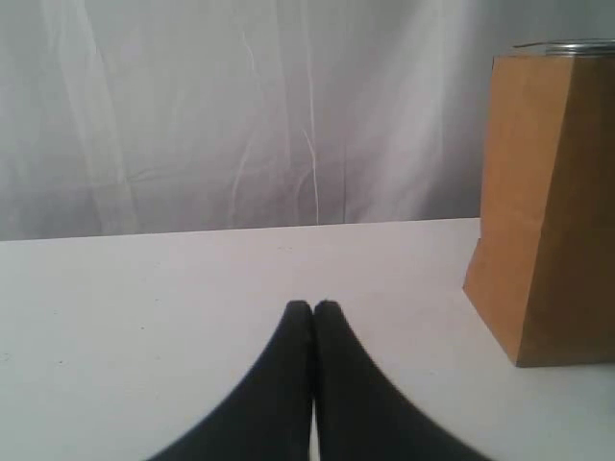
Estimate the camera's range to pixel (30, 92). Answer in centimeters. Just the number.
76.2
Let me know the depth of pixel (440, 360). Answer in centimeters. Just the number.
43.9
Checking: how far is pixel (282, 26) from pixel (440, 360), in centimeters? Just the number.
54.6
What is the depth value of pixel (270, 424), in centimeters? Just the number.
6.7
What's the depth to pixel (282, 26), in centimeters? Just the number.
74.2
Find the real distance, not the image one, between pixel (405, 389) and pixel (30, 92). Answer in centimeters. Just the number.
71.9
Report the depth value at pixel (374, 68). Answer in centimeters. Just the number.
76.3
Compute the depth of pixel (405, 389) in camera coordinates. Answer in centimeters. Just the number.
40.3
